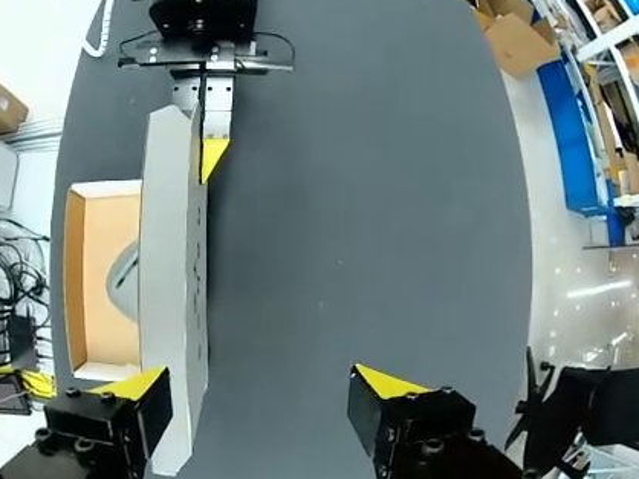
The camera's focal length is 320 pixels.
### Which object has the greater depth, the point at <353, 312> or the point at <121, 404>?
The point at <353, 312>

### Depth-wise, which is further back, the point at <462, 421> or the point at <491, 234>?
The point at <491, 234>

### Does the camera see the point at <407, 201> from a shorter distance than the point at <266, 265>?
No

### Looking at this photo, what's the depth of the point at <23, 426>?
709 mm

### The point at <491, 234> and the point at <121, 404>: distance?
495 mm

### Straight-line distance, the point at <266, 265> to the point at <353, 312>?
115 mm

